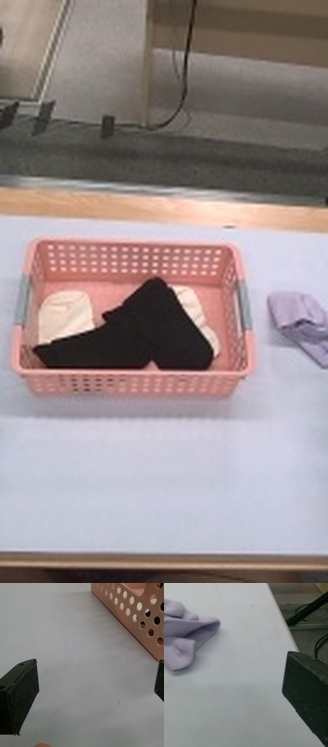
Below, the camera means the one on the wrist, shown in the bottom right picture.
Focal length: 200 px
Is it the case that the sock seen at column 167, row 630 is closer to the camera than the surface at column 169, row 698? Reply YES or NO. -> NO
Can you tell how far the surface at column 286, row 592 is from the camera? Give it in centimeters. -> The depth is 162.3 cm.
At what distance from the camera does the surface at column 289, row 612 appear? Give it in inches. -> Roughly 56.2 in.
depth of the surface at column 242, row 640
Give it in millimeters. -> Looks like 230 mm.
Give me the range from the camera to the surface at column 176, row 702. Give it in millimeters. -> The depth is 169 mm.
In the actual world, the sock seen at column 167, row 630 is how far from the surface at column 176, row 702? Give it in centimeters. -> 7.8 cm
